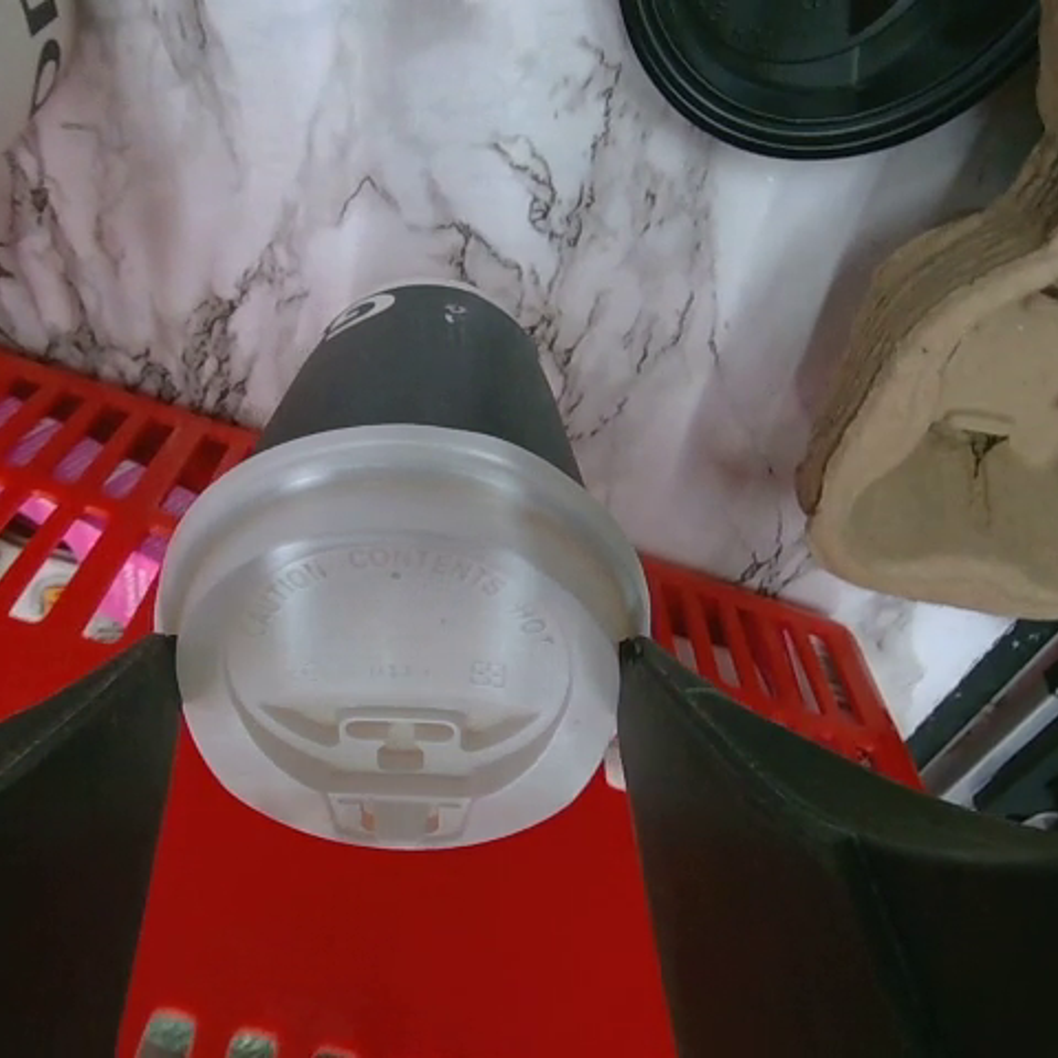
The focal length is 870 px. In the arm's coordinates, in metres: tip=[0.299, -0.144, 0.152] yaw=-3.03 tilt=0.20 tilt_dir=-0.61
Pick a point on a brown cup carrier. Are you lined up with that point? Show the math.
Brown cup carrier: at (968, 474)
Going straight down, the gripper lands at: (400, 648)
Gap right in the picture ≈ 0.137 m
Gap up in the picture ≈ -0.033 m, ignoring height (the point only appears above the landing spot because of the viewpoint)
Picture right, in the arm's axes = (cos(yaw), sin(yaw)) = (cos(-3.03), sin(-3.03)) = (-0.994, -0.111)
Picture up, in the arm's axes = (-sin(yaw), cos(yaw)) = (0.111, -0.994)
Move = gap right × picture right + gap up × picture up = 0.137 × (-0.994, -0.111) + (-0.033) × (0.111, -0.994) = (-0.140, 0.018) m
Target = tip + move = (0.299, -0.144) + (-0.140, 0.018) = (0.159, -0.126) m
Length of the move = √((-0.140)² + 0.018²) = 0.141 m
Lined up (within 0.02 m)? 0.141 ≥ 0.02, so no
